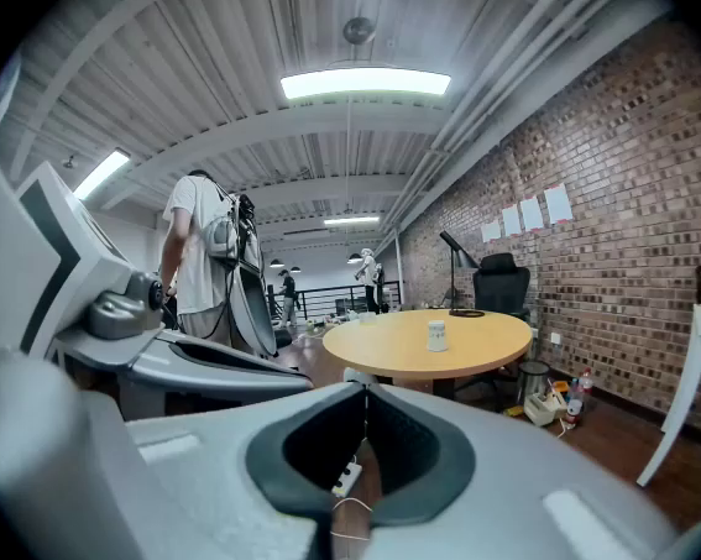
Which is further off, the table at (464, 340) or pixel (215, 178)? Pixel (215, 178)
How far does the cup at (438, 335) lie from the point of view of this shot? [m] 0.54 m
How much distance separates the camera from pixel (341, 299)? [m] 4.94 m
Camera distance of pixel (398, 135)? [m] 2.30 m
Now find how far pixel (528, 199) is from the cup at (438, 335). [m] 1.84 m
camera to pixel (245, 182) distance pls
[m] 3.11 m
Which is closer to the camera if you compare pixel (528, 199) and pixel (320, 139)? Pixel (528, 199)
